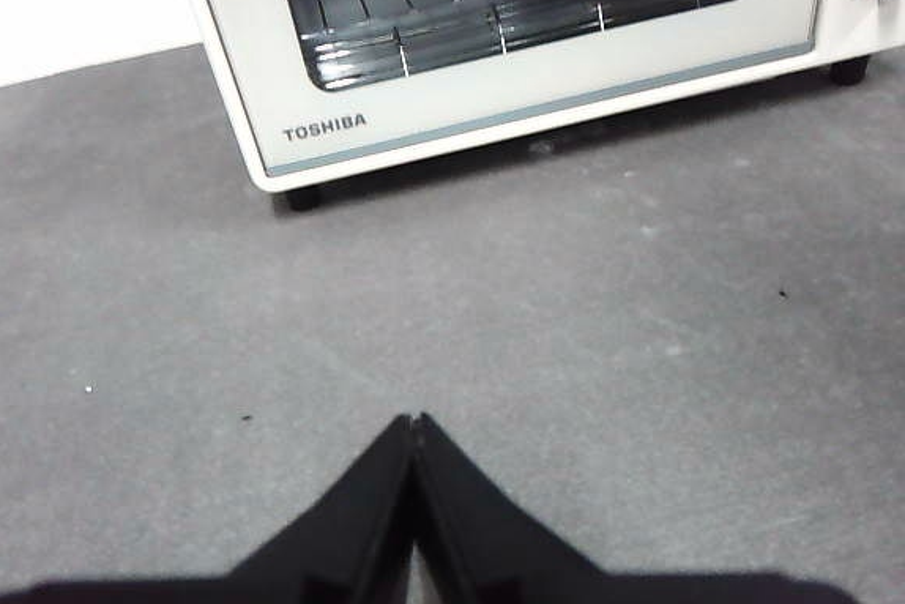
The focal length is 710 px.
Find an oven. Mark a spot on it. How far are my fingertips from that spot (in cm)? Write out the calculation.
Where the fingertips would meet: at (418, 464), depth ≈ 12.3 cm
Oven: at (371, 126), depth ≈ 37.0 cm
Forward = object depth - fingertip depth = 37.0 - 12.3 = 24.7 cm
Right of the fingertips ≈ -2.2 cm
Down from the fingertips ≈ -11.6 cm
Distance = √(forward² + right² + down²) = √(24.7² + (-2.2)² + (-11.6)²) = 27.4 cm
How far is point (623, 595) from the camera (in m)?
0.055
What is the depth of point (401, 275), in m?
0.343
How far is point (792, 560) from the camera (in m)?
0.203
